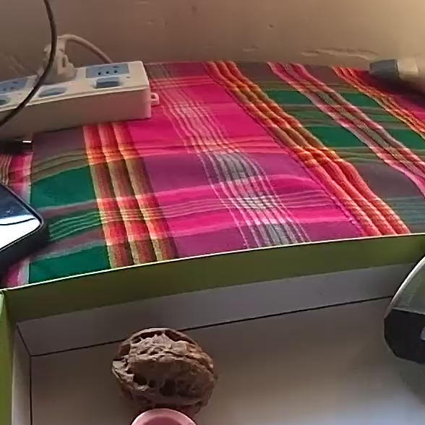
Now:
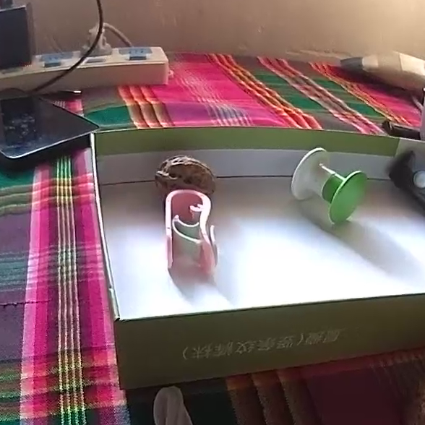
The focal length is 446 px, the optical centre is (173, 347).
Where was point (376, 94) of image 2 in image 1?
[418, 110]
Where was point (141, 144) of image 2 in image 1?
[93, 295]
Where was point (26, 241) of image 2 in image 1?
out of view
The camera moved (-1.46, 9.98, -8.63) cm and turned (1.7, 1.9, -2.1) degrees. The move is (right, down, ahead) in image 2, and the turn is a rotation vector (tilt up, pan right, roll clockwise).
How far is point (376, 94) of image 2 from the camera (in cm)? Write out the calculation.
Match in image 1: (418, 110)
Lens distortion: too large to triangulate
Depth by eye ≈ 43.7 cm
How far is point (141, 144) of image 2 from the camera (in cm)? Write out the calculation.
Match in image 1: (93, 295)
Lens distortion: too large to triangulate
Depth by eye ≈ 23.0 cm
